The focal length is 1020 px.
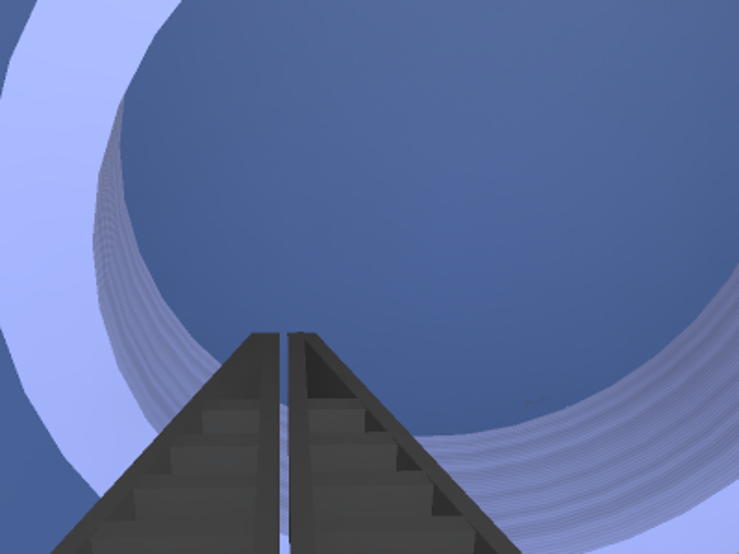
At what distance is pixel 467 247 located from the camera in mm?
121

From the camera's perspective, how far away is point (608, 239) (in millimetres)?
123

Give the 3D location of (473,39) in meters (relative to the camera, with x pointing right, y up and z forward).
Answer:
(0.011, 0.025, 0.109)

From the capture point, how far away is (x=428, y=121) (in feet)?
0.370

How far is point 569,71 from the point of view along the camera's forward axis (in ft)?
0.368

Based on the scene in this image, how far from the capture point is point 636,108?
0.115 meters

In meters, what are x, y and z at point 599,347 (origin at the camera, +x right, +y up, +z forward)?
(0.029, -0.009, 0.130)

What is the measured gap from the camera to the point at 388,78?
0.361 feet

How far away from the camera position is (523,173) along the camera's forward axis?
0.385 feet

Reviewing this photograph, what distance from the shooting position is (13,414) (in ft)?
0.409

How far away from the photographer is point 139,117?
0.357 ft

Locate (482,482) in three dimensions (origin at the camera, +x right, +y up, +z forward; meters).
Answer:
(0.014, -0.025, 0.126)
